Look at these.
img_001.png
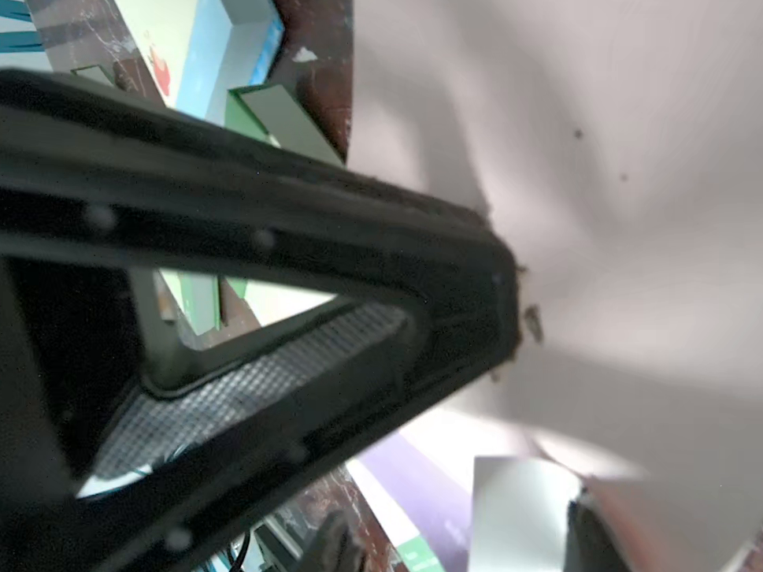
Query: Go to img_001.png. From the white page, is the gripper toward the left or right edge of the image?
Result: left
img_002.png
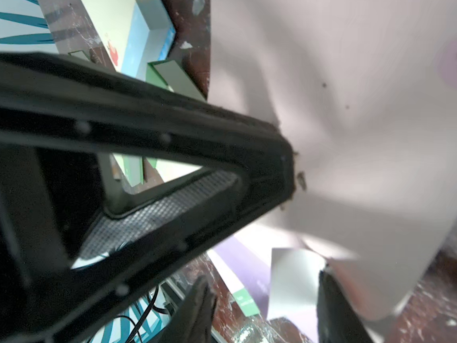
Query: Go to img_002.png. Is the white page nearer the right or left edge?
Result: right
